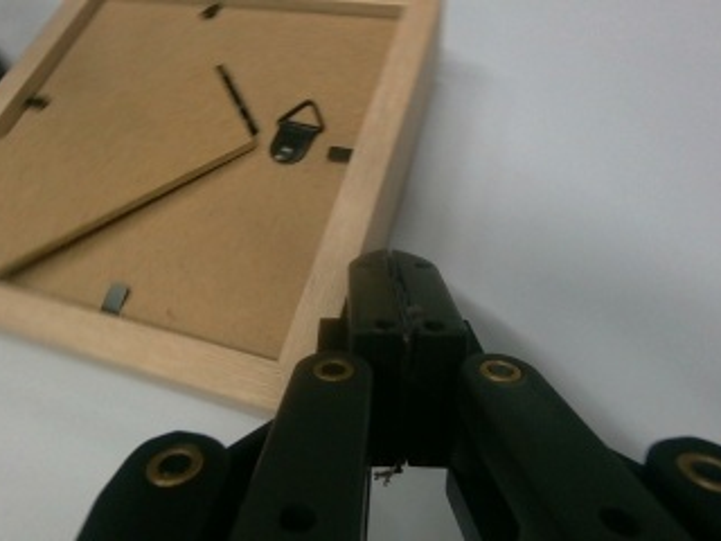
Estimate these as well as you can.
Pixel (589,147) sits 163 millimeters from the camera.
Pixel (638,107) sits 169 millimeters from the camera.
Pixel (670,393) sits 129 millimeters from the camera.
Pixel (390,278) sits 91 millimeters from the camera.
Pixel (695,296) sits 139 millimeters from the camera.
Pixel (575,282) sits 144 millimeters from the camera.
